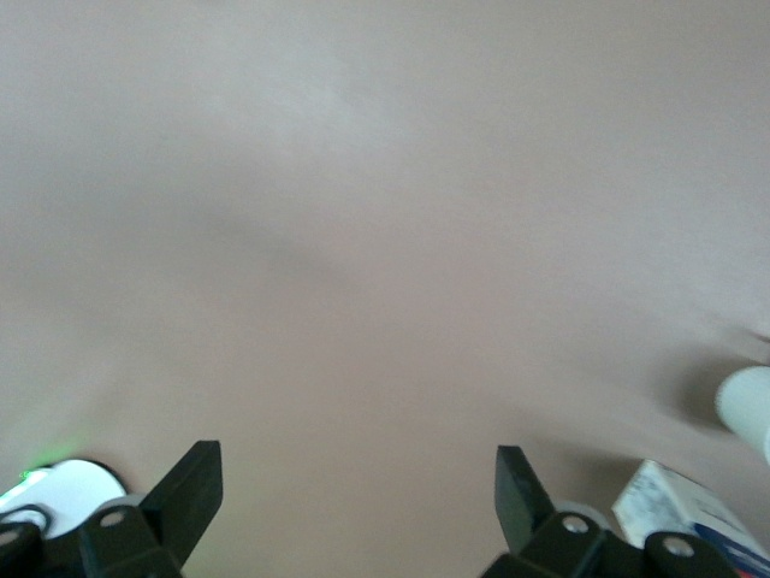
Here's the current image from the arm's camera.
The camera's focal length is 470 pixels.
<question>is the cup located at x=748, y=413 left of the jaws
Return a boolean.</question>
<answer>False</answer>
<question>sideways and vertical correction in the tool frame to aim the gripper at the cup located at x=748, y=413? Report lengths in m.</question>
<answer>0.335 meters to the right, then 0.068 meters down</answer>
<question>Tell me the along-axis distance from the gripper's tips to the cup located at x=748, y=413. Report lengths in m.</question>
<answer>~0.249 meters</answer>
